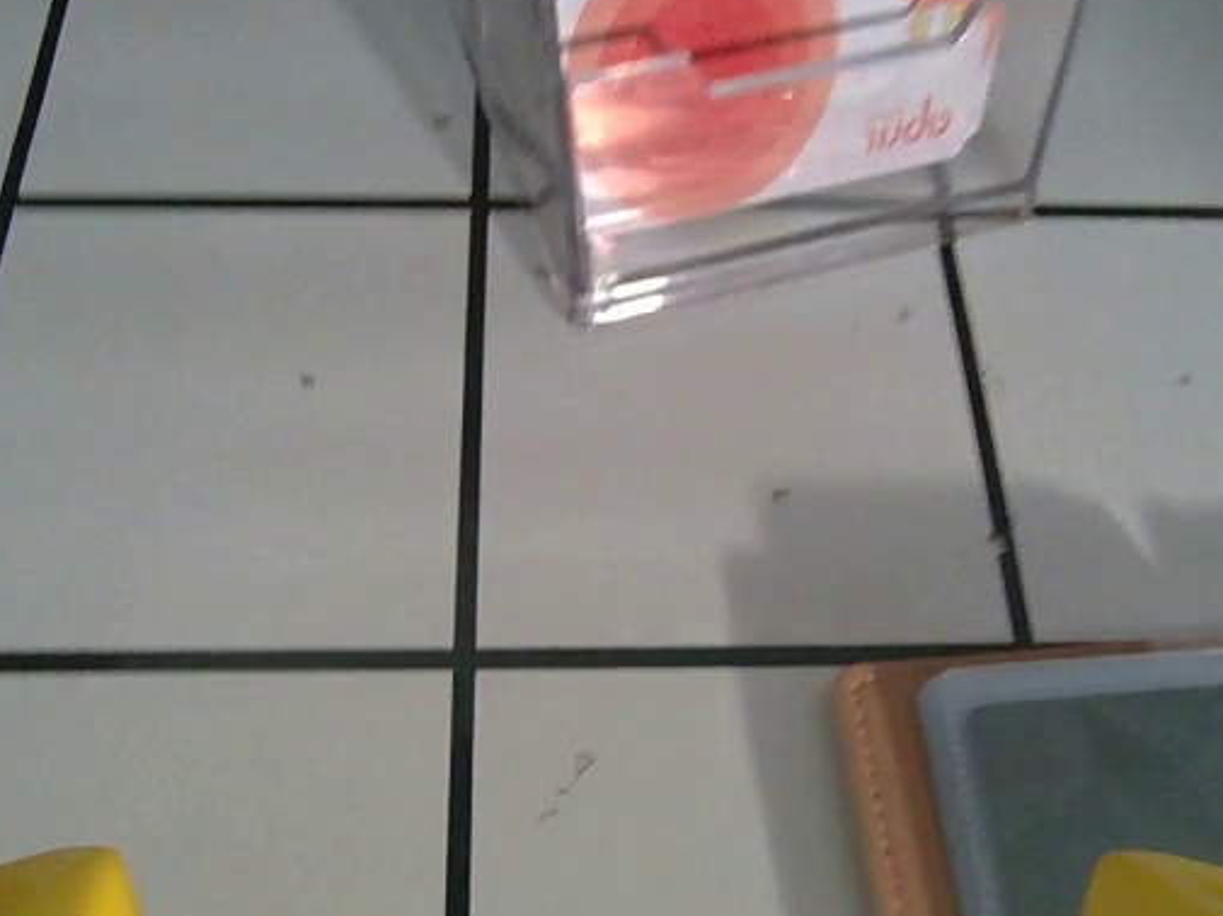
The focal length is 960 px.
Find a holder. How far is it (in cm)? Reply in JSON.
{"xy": [676, 182], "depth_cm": 18.6}
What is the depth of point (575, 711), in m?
0.163
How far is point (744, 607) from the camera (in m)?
0.171
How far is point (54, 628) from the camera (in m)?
0.166
